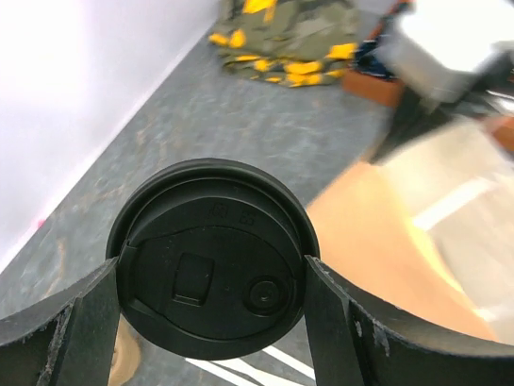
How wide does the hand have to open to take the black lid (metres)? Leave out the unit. 0.08
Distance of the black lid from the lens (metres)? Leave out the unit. 0.14
